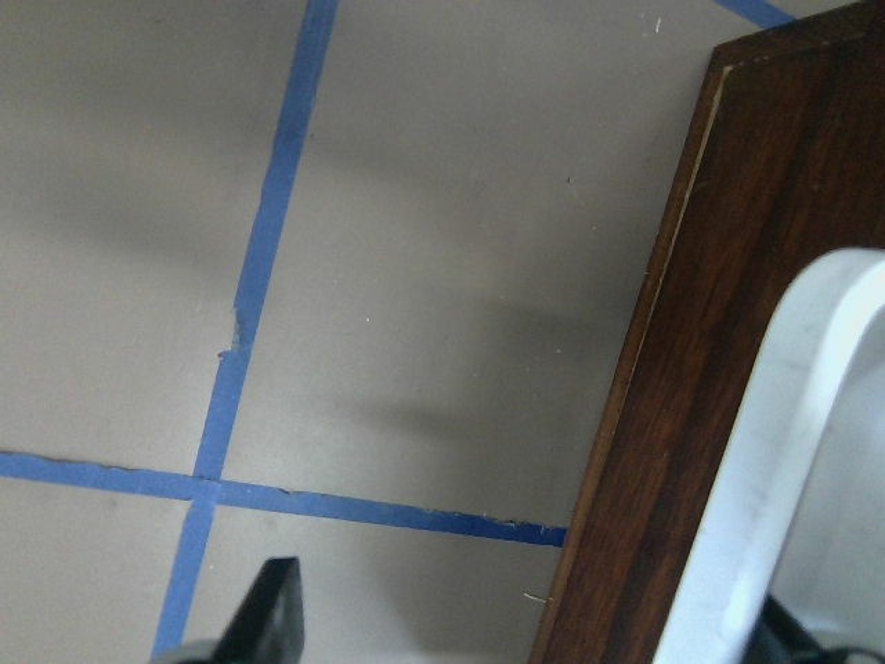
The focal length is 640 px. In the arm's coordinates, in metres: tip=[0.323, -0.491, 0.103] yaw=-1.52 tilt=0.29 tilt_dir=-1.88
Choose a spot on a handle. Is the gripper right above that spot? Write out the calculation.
Handle: at (787, 415)
Where the gripper would land: (403, 428)
Offset right in the image ~ 0.057 m
Offset up in the image ~ 0.043 m
Image right, in the arm's axes = (cos(yaw), sin(yaw)) = (cos(-1.52), sin(-1.52)) = (0.051, -0.999)
Image up, in the arm's axes = (-sin(yaw), cos(yaw)) = (0.999, 0.051)
Move = offset right * image right + offset up * image up = 0.057 * (0.051, -0.999) + 0.043 * (0.999, 0.051) = (0.046, -0.055) m
New position = tip + move = (0.323, -0.491) + (0.046, -0.055) = (0.369, -0.546) m
Distance to move = sqrt(0.046**2 + (-0.055)**2) = 0.072 m
Lined up (within 0.02 m)? 0.072 >= 0.02, so no
